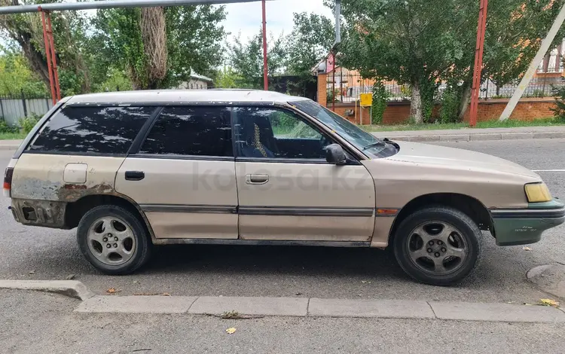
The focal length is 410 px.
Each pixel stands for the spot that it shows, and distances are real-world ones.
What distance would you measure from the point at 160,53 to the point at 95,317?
48.0 feet

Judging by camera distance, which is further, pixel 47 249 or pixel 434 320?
pixel 47 249

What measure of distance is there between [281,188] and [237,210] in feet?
1.50

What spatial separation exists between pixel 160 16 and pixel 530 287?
1562 centimetres

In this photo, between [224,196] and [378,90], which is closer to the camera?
[224,196]

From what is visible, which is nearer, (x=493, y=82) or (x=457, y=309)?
(x=457, y=309)

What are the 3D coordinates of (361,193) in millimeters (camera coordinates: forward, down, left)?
(3615, 149, -697)

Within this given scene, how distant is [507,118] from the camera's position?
16.8 metres

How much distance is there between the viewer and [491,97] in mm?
18391

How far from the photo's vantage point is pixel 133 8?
16.0 m

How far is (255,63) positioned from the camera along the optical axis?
21.8m

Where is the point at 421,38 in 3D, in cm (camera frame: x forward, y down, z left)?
(1603, -541, -541)

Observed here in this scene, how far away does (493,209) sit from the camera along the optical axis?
350 centimetres

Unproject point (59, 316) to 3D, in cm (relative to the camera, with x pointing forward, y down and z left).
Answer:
(321, 109, 173)

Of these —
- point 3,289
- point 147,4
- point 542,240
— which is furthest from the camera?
point 147,4

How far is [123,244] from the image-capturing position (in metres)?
4.05

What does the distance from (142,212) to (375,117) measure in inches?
651

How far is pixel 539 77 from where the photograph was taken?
18.7 m

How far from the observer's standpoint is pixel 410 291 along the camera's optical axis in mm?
3604

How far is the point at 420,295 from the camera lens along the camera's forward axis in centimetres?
353

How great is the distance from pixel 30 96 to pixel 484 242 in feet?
78.8

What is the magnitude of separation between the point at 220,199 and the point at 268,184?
473 millimetres

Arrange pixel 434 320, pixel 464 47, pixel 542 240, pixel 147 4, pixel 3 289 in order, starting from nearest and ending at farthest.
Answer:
pixel 434 320, pixel 3 289, pixel 542 240, pixel 147 4, pixel 464 47
